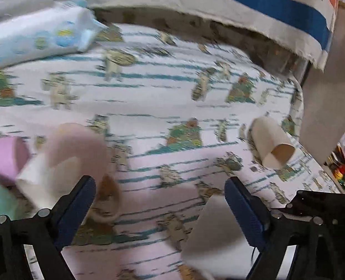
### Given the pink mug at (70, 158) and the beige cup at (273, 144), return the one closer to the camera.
The pink mug is nearer the lens.

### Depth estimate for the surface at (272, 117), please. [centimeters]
Approximately 42.6 cm.

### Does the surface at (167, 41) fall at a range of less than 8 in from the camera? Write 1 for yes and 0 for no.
0

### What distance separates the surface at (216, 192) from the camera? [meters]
The camera is 0.247 m from the surface at (216, 192).

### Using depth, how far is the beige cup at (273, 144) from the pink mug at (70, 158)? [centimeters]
About 32.9 cm apart.

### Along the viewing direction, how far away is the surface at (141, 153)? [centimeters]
Depth: 27.3 cm.

